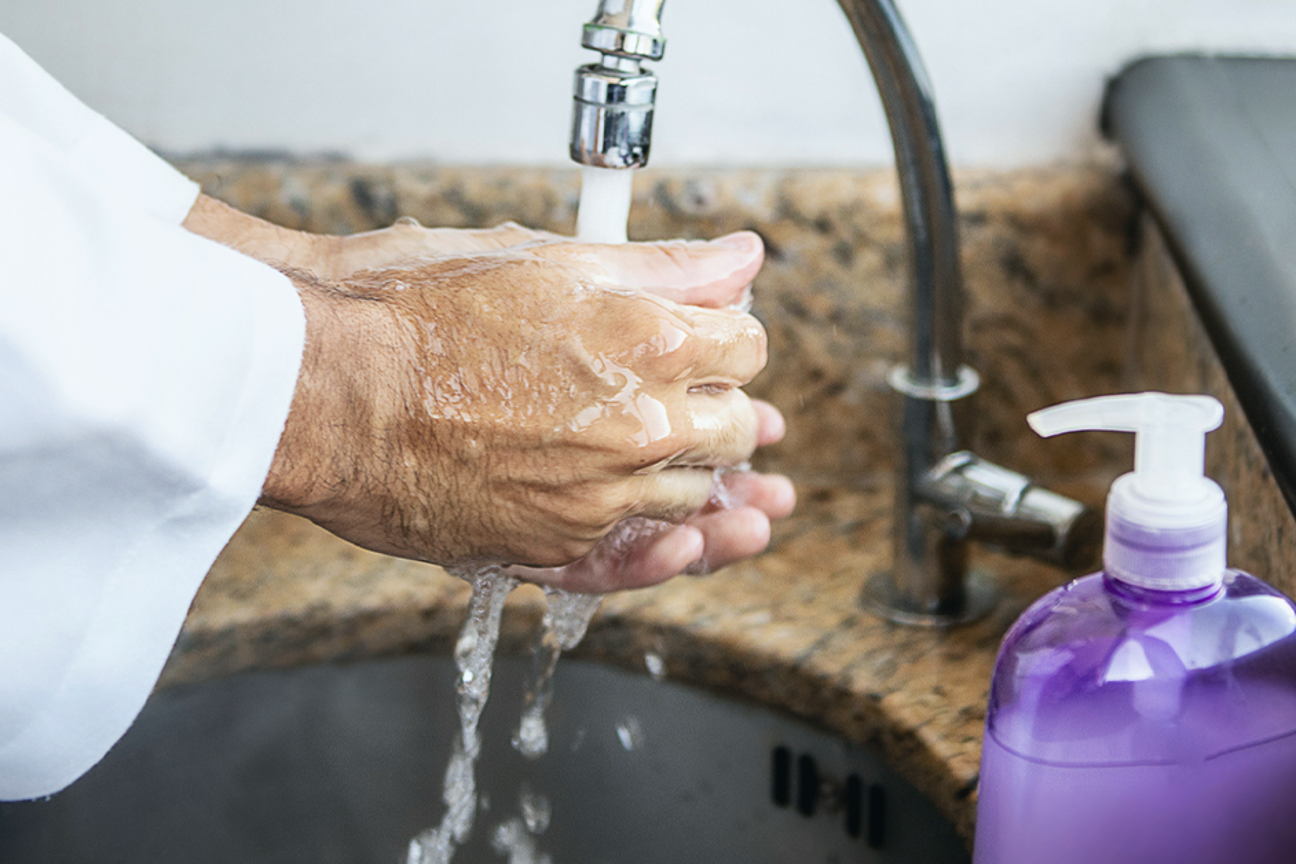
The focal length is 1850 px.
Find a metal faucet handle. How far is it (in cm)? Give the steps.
Location: (1014, 511)
Endpoints: (927, 475), (1099, 549)
Apparent size = √((1099 − 927)² + (549 − 475)²) = 187 px
Real size ≈ 6.8 cm
Depth = focal length × real size / apparent size = 1850 × 6.8 / 187 = 67.3 cm
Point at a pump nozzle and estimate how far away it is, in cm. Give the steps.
Location: (1157, 487)
Endpoints: (1120, 395), (1194, 586)
Apparent size = √((1194 − 1120)² + (586 − 395)²) = 205 px
Real size ≈ 5.4 cm
Depth = focal length × real size / apparent size = 1850 × 5.4 / 205 = 48.7 cm
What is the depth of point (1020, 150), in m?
0.783
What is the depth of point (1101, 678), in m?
0.489
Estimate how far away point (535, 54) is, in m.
0.791
